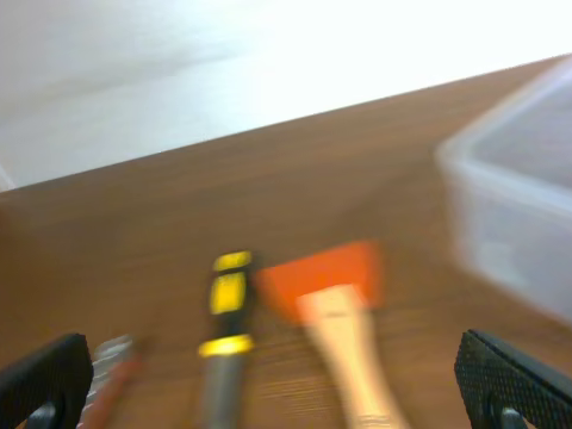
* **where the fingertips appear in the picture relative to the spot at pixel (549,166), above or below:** Below.
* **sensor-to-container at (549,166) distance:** 35.5 cm.
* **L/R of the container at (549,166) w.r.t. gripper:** Right.
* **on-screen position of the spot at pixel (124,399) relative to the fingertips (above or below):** Below.
